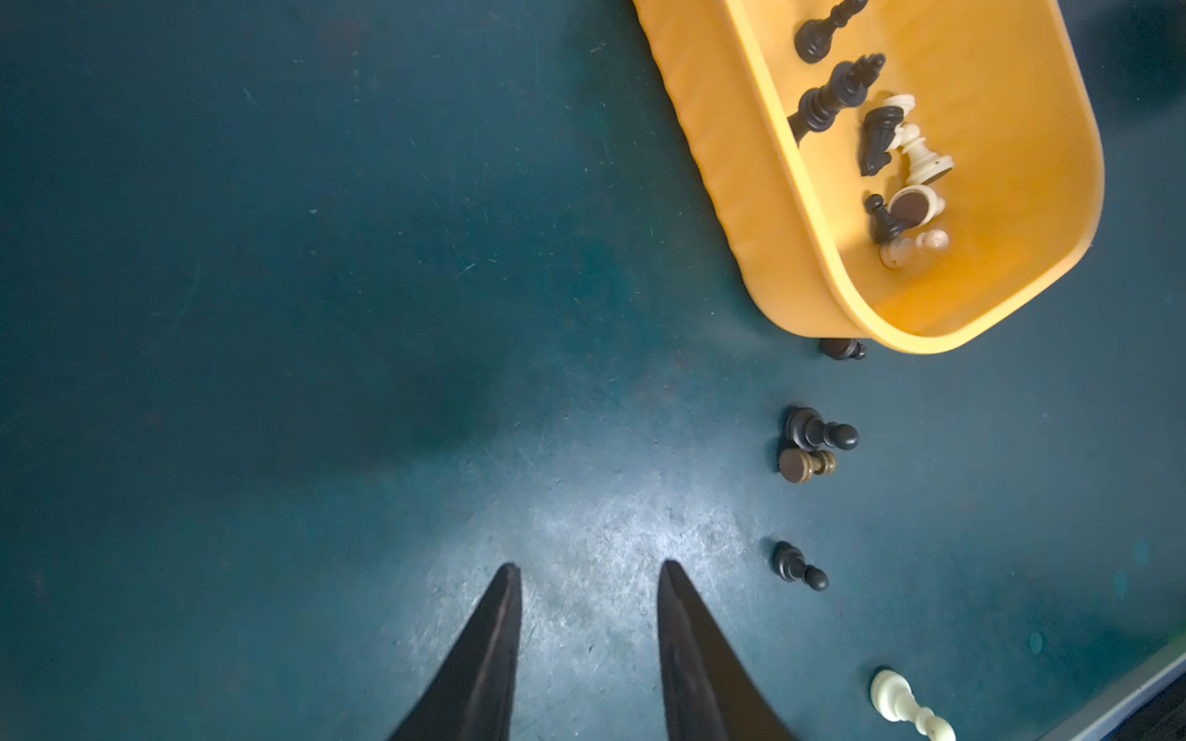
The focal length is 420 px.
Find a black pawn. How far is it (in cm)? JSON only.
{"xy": [813, 39], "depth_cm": 21.2}
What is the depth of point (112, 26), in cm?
14.4
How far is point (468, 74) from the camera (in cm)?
17.6
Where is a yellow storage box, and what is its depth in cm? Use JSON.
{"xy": [982, 60], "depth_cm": 20.1}
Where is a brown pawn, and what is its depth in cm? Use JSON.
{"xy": [800, 464], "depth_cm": 19.7}
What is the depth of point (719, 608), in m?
0.196
